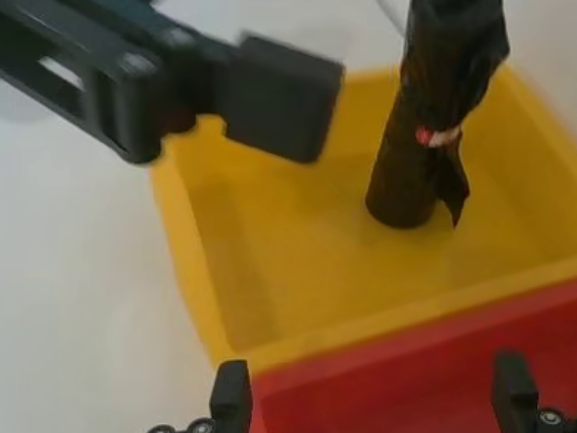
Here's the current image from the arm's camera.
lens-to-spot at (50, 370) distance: 32.0 cm
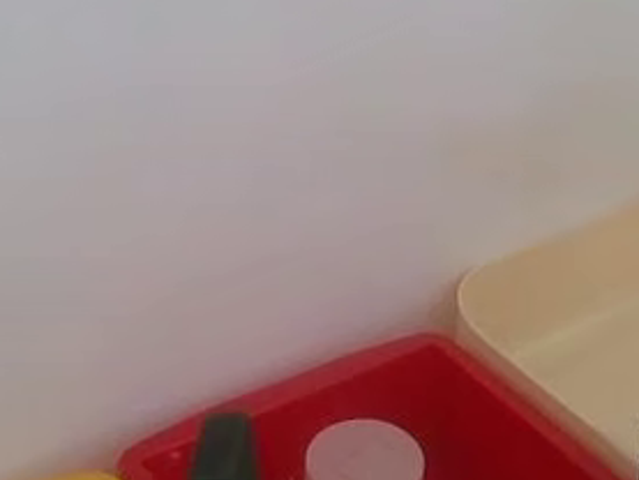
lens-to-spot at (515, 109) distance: 47.9 cm
